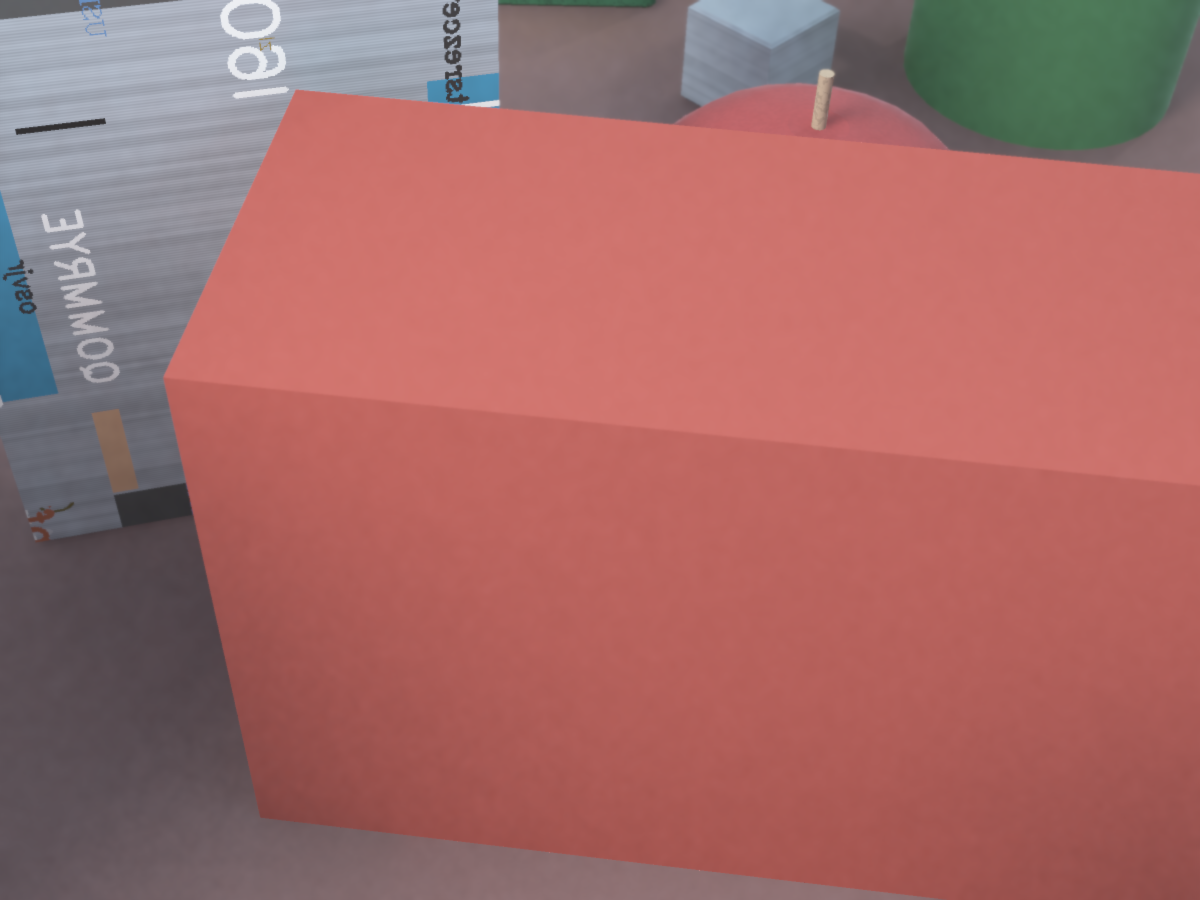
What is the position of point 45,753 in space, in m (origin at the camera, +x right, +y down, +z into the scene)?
(-0.089, 0.049, 0.252)

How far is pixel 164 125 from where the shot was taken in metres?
0.23

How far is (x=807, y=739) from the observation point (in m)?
0.21

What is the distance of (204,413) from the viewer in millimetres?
182

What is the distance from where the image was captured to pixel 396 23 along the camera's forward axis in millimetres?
230

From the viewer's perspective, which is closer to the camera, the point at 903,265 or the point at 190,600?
the point at 903,265

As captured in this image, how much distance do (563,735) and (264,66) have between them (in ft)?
0.35

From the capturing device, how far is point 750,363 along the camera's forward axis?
184 mm

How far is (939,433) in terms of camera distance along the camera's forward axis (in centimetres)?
17.7

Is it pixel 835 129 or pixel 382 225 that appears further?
pixel 835 129

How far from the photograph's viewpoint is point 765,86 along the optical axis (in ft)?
0.93

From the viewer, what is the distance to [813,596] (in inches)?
7.60

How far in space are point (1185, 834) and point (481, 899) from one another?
102 millimetres

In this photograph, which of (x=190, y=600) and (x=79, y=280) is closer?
(x=79, y=280)

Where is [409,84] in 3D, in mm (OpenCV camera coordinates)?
(-29, -55, 238)

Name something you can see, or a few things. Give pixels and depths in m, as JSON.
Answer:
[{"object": "cube", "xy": [755, 45], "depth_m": 0.366}]

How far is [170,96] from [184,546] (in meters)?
0.09

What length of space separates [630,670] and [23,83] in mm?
118
